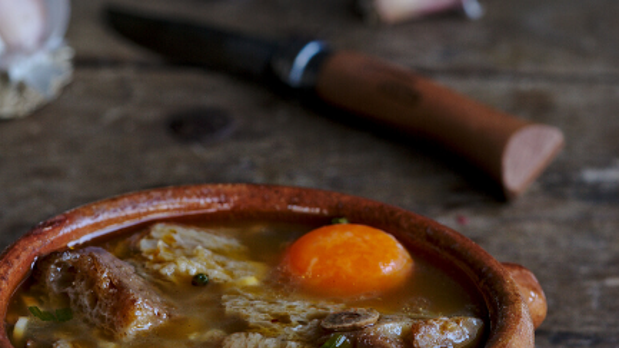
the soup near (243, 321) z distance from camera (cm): 42.2
